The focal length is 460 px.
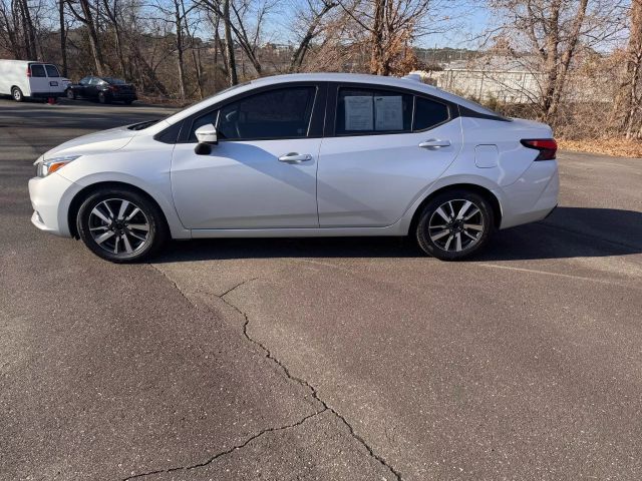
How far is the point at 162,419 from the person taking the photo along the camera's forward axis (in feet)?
7.81

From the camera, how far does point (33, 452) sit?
215 cm

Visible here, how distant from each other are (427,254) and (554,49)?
12.1 meters

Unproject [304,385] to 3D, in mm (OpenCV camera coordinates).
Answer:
(-95, 831, 2656)

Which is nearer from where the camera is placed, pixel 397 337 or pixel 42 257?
pixel 397 337

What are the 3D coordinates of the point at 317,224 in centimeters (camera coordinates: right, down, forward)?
(-3, -14, 425)

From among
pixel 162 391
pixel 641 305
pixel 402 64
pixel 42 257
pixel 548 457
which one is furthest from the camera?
pixel 402 64

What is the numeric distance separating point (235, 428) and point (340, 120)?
108 inches

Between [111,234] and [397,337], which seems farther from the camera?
[111,234]

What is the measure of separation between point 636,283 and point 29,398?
4660mm

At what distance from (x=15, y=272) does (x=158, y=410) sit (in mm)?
2469

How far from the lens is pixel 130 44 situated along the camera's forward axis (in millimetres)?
33438

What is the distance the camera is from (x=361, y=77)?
14.1 feet

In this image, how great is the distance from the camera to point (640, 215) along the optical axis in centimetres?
615

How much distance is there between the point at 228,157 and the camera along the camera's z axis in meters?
3.95

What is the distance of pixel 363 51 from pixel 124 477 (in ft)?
51.0

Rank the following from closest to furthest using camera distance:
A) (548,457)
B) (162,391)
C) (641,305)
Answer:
(548,457)
(162,391)
(641,305)

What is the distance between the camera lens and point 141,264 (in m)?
4.23

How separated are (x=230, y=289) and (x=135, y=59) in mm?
35194

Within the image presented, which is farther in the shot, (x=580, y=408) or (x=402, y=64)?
(x=402, y=64)

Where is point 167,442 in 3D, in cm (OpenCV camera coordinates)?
(-74, 97, 223)

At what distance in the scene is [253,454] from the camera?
7.13 ft

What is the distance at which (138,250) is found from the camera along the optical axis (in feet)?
13.7
